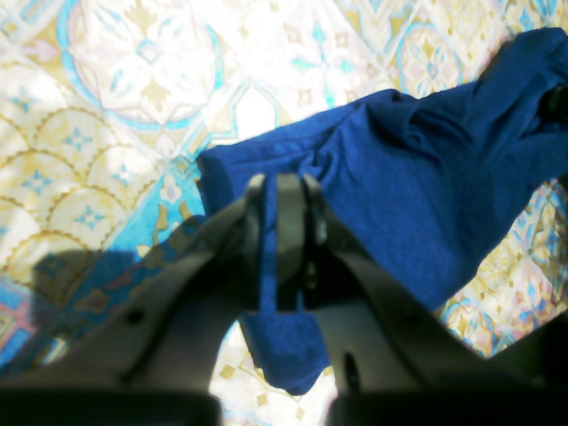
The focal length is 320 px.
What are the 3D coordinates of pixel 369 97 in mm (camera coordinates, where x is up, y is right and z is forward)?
(88, 65, 245)

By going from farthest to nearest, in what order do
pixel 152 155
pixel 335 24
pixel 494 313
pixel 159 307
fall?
1. pixel 494 313
2. pixel 335 24
3. pixel 152 155
4. pixel 159 307

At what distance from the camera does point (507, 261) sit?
341 mm

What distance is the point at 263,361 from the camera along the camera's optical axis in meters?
0.19

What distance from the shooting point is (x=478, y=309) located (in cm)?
31.4

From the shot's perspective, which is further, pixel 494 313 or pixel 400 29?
pixel 494 313

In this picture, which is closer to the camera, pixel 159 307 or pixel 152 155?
pixel 159 307

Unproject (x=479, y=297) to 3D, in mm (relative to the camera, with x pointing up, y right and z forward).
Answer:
(-84, 193, 317)

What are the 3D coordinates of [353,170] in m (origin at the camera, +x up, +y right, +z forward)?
(0.028, 0.046, 0.214)

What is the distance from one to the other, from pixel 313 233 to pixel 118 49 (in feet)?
0.51

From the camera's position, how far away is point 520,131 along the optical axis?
314 millimetres

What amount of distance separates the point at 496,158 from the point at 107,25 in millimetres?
320

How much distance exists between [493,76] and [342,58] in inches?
6.86

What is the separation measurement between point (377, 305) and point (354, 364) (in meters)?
0.02

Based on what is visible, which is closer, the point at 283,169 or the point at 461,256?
the point at 283,169

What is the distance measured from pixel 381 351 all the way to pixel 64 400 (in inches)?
2.02

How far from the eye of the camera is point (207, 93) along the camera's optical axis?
19.2 cm

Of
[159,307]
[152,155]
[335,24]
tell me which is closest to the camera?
[159,307]

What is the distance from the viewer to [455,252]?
0.26 meters

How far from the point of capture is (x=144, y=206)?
17.6 cm

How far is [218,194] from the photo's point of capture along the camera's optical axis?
18.4 cm

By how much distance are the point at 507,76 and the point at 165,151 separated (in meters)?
0.32

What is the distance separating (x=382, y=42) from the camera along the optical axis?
0.842 ft
